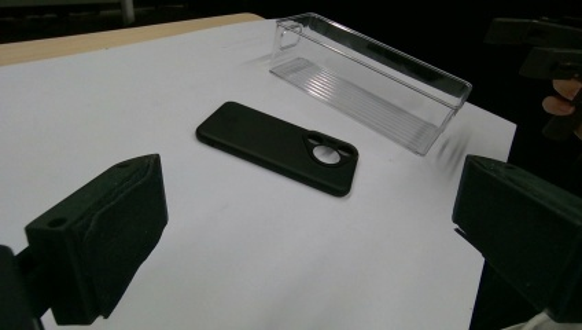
approx. length of the phone at pixel (x=299, y=153) = 160 millimeters.
the phone at pixel (x=299, y=153) range from camera = 305 millimeters.
